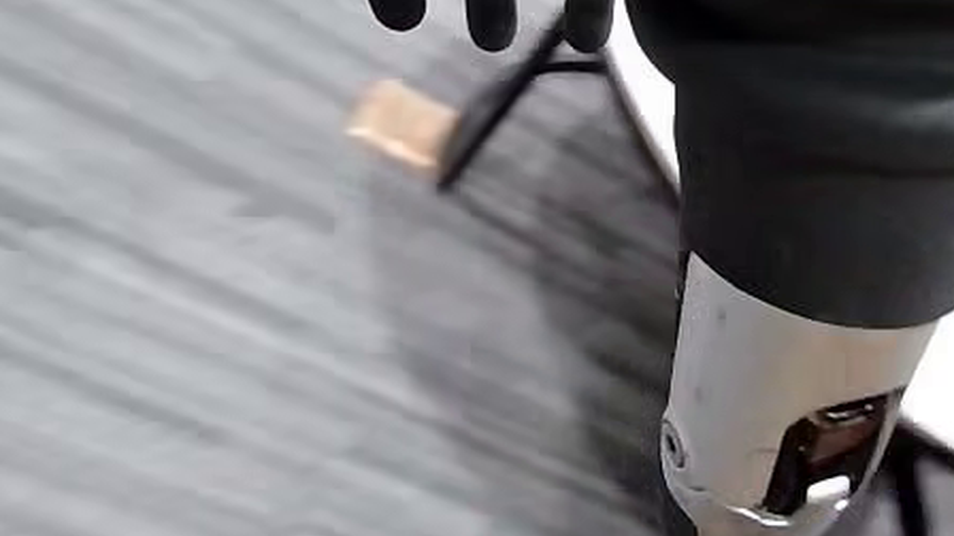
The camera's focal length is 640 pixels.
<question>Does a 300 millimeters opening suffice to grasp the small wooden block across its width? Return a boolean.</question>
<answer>true</answer>
